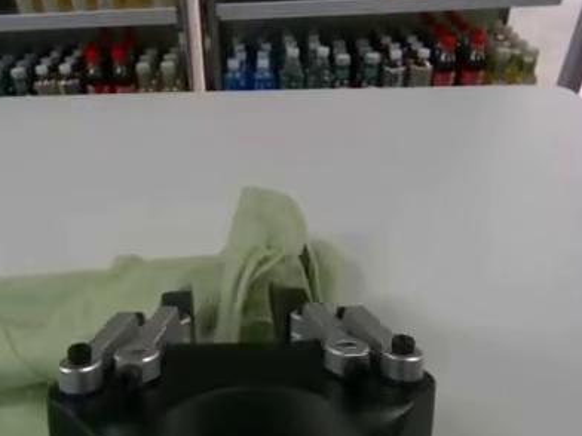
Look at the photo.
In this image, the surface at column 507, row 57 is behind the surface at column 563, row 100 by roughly 840 mm.
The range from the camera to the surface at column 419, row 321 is 291 mm.
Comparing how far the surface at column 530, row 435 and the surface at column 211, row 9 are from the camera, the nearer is the surface at column 530, row 435.
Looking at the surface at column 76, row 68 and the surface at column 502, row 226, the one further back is the surface at column 76, row 68.
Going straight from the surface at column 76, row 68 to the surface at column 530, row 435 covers 1450 mm.
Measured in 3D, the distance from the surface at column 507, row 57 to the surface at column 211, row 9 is 802 mm.
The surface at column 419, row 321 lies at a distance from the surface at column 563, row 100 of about 383 mm.
